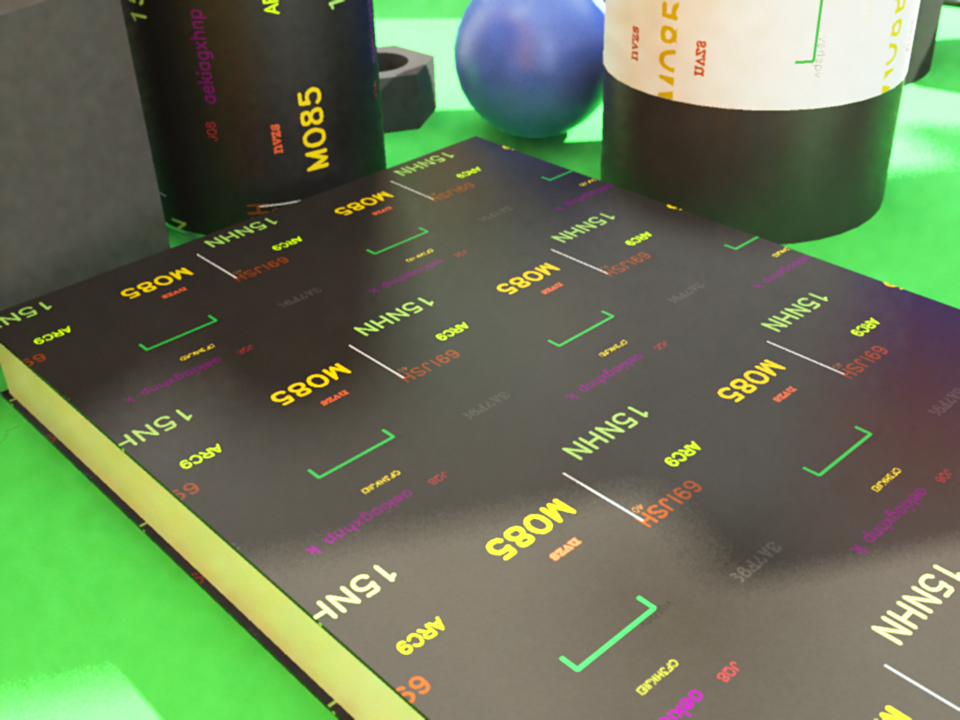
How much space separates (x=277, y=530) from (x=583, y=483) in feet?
0.174

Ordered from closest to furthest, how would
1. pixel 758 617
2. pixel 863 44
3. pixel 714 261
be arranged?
pixel 758 617
pixel 714 261
pixel 863 44

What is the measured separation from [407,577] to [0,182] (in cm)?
15.5

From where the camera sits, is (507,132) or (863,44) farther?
(507,132)

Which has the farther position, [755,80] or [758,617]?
[755,80]

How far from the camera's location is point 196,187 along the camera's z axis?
30.9cm

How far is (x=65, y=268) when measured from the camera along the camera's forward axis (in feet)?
0.930

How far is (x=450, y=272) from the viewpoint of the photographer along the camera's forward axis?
0.850 feet

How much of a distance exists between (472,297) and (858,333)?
0.084 m

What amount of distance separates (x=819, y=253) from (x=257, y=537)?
19.2cm

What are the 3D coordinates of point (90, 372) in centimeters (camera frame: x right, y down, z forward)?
(-8.1, 0.3, 22.6)

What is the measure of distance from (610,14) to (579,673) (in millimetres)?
215

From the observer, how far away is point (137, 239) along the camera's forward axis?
0.304m

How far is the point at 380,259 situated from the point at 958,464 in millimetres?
138

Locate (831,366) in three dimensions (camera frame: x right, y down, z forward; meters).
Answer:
(0.071, 0.001, 0.220)

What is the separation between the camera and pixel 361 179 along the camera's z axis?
1.011 ft

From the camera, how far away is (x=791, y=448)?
19.7 cm

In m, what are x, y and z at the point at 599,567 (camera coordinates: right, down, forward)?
(0.019, 0.033, 0.173)

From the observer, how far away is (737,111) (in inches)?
11.52

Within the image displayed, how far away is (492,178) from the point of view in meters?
0.306

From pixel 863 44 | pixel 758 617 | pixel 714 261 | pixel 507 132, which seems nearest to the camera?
pixel 758 617

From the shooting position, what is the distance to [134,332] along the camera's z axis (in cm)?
24.0
